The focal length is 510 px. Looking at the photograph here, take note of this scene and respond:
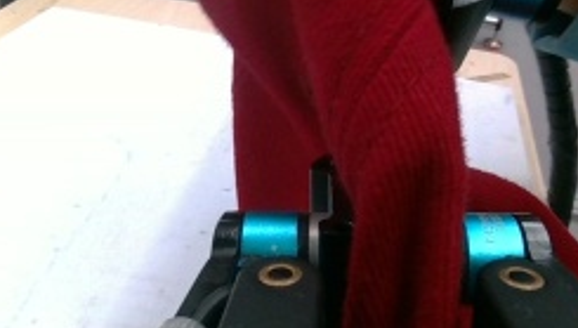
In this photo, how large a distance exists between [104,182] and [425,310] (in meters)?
0.330

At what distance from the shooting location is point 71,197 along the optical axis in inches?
13.98

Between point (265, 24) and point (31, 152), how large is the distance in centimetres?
34.4

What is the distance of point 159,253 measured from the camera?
1.057ft

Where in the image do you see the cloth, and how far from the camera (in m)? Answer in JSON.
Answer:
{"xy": [338, 38], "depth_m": 0.081}

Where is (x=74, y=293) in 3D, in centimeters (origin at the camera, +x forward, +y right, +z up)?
(29.7, -12.1, -7.4)

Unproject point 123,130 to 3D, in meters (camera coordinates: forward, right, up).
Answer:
(0.414, -0.130, 0.026)

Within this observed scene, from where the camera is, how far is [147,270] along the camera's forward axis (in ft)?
1.025

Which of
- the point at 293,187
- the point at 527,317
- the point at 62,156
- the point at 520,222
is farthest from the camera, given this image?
the point at 62,156

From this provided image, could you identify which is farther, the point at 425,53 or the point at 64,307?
the point at 64,307

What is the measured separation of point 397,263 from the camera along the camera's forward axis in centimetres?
7.5

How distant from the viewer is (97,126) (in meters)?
0.417

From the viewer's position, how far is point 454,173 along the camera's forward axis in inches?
2.90

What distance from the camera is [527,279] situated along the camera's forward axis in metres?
0.069

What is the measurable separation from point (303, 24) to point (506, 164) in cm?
37.7

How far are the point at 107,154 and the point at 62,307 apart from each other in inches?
5.28

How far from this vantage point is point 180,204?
355 mm

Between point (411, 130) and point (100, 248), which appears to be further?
point (100, 248)
